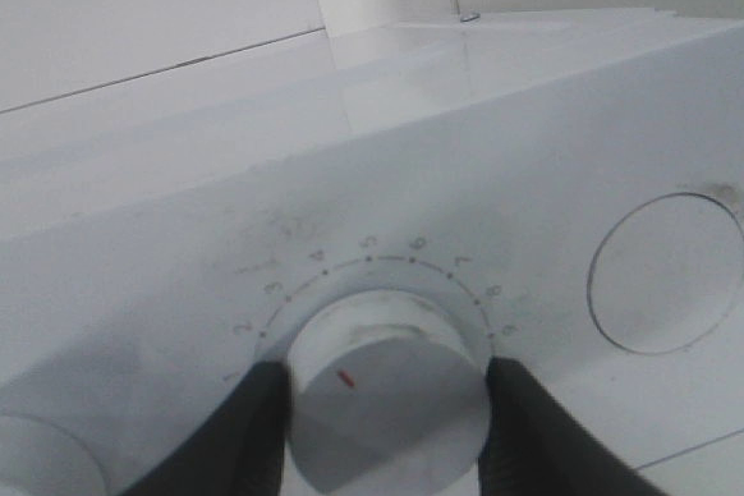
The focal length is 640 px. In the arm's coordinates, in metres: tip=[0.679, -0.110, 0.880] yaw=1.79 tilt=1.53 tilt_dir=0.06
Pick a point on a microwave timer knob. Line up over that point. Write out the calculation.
Microwave timer knob: at (379, 434)
Where the gripper would land: (380, 414)
Gap right in the picture ~ -0.001 m
Gap up in the picture ~ 0.010 m, after correcting for the viewing angle (in raw pixels, the point is below the landing spot)
Picture right, in the arm's axes = (cos(yaw), sin(yaw)) = (cos(1.79), sin(1.79)) = (-0.217, 0.976)
Picture up, in the arm's axes = (-sin(yaw), cos(yaw)) = (-0.976, -0.217)
Move = gap right * picture right + gap up * picture up = -0.001 * (-0.217, 0.976) + 0.010 * (-0.976, -0.217) = (-0.010, -0.003) m
Goal = tip + move = (0.679, -0.110) + (-0.010, -0.003) = (0.669, -0.113) m
Length of the move = sqrt((-0.010)**2 + (-0.003)**2) = 0.010 m
Lined up before the move (within 0.02 m)? 0.010 < 0.02, so yes
